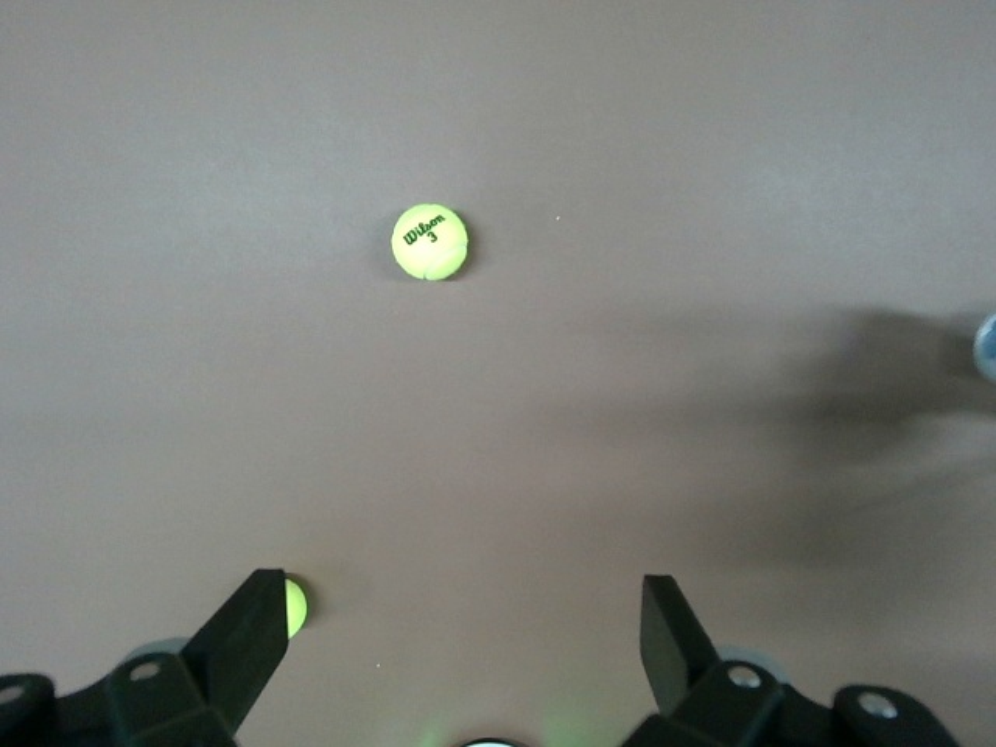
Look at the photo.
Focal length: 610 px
How far is it from the fingertips to the yellow-green tennis ball near 430,232? Don't use digits.
Answer: forty-one centimetres
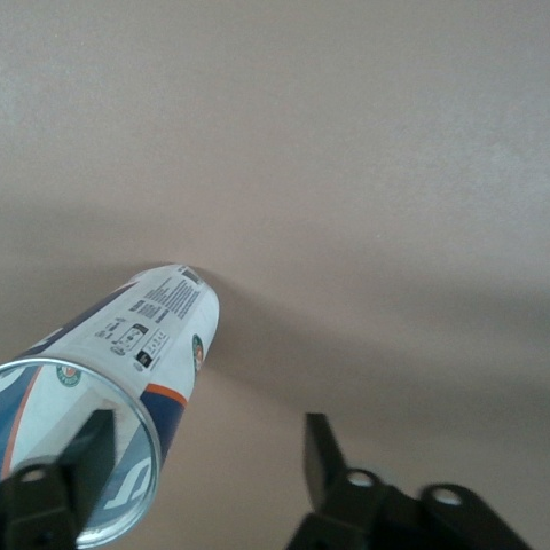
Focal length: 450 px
How far is it from the fingertips to the can near 131,354? Don't use digits.
Answer: five centimetres
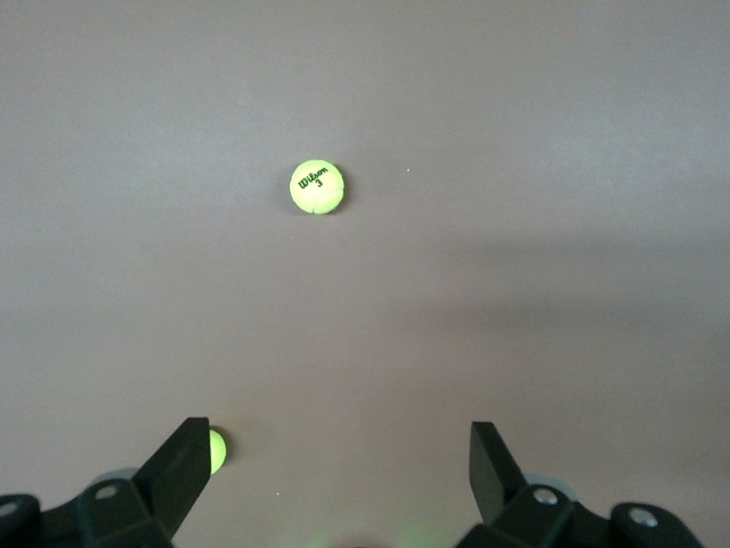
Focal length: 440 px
How far is it from the fingertips to the yellow-green tennis ball near 317,183? Don't use digits.
Answer: forty-two centimetres
